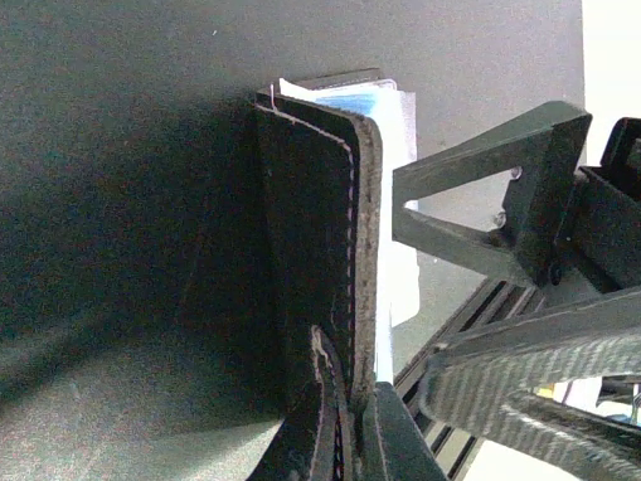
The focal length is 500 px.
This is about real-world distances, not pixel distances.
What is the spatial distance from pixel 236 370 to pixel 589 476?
9.3 centimetres

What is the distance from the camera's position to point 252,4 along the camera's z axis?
145mm

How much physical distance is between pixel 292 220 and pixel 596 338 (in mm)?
68

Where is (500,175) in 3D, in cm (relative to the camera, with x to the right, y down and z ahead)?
(12.0, -4.3, 32.2)

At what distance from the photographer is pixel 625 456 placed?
9.8 centimetres

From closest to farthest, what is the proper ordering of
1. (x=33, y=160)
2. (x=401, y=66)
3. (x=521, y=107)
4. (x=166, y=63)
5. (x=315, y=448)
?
1. (x=315, y=448)
2. (x=33, y=160)
3. (x=166, y=63)
4. (x=401, y=66)
5. (x=521, y=107)

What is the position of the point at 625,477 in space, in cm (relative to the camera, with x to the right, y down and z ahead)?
(6.1, 4.8, 9.6)

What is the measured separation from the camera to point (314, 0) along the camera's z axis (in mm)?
166

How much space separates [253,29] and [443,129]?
13.4 centimetres

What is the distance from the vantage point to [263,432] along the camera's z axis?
0.508 ft

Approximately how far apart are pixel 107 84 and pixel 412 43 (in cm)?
15.2

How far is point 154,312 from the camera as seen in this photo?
12.3cm

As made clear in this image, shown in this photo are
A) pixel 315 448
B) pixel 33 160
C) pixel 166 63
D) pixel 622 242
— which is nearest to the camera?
pixel 315 448

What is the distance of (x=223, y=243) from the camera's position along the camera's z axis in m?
0.140

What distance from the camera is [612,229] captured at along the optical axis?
0.150 metres

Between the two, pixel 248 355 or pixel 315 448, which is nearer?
pixel 315 448

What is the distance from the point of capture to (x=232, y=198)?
0.465 feet

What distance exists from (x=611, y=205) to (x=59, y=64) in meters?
0.155

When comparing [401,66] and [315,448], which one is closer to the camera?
[315,448]

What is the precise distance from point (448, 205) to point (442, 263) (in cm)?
3.1

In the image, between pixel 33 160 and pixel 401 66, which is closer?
pixel 33 160

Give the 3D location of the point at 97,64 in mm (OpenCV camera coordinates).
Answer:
(-49, -39, 110)

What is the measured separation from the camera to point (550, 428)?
0.310 feet
